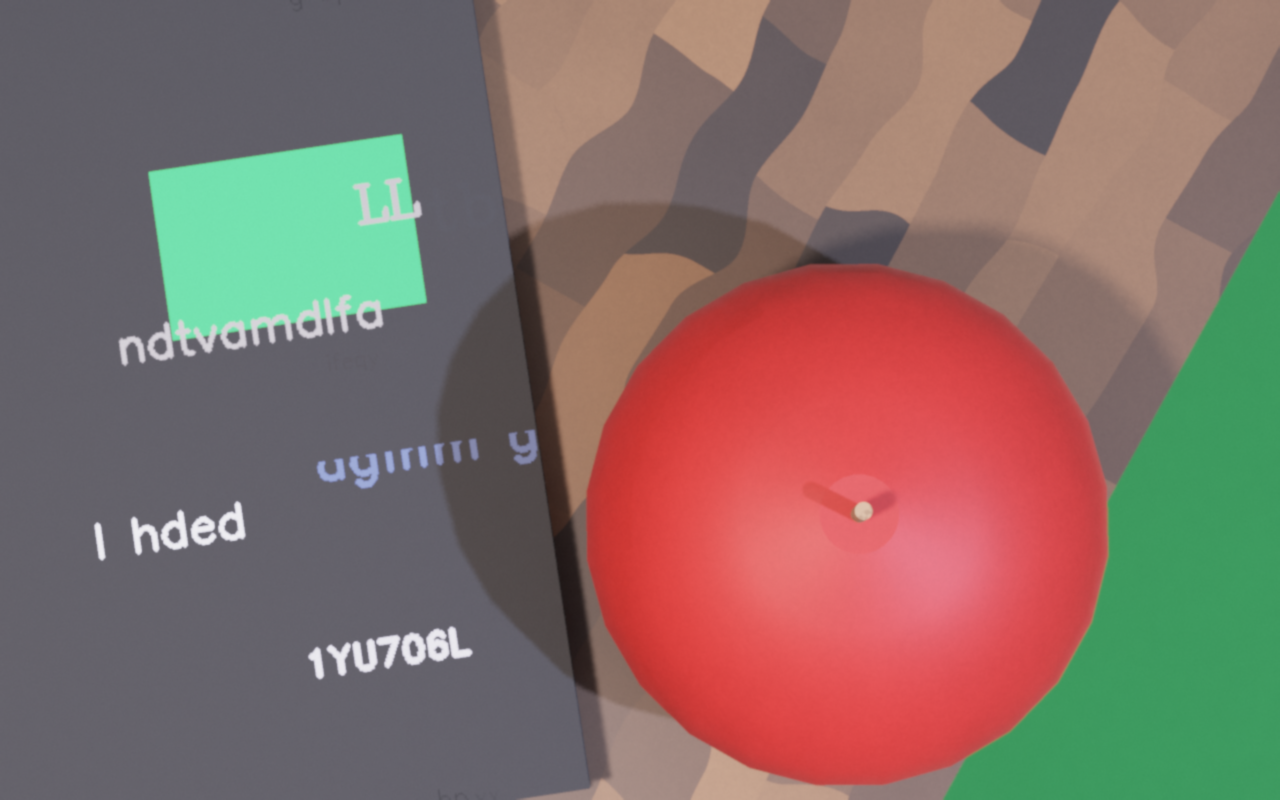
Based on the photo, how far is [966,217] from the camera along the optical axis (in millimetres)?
624

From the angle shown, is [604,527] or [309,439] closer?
[604,527]

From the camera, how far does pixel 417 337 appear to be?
611 millimetres

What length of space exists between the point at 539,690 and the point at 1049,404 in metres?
0.098

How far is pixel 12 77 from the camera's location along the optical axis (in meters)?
0.614

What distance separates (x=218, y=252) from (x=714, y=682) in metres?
0.115

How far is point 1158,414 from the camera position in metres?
1.513

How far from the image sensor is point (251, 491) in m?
0.609

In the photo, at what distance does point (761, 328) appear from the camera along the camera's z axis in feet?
1.841

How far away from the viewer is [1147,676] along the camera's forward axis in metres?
1.505

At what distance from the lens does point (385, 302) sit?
612mm

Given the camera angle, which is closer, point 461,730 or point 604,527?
point 604,527

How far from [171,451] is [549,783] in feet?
0.262

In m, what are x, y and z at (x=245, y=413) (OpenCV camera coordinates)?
(-0.063, 0.002, 0.610)

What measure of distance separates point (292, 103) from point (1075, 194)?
0.128 metres

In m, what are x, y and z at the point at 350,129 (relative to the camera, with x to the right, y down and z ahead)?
(-0.046, -0.043, 0.614)

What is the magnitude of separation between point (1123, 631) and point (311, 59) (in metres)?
0.936

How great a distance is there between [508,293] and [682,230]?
0.032 meters

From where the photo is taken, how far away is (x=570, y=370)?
2.040ft

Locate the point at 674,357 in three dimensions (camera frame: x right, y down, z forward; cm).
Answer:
(0.5, -0.6, 56.8)
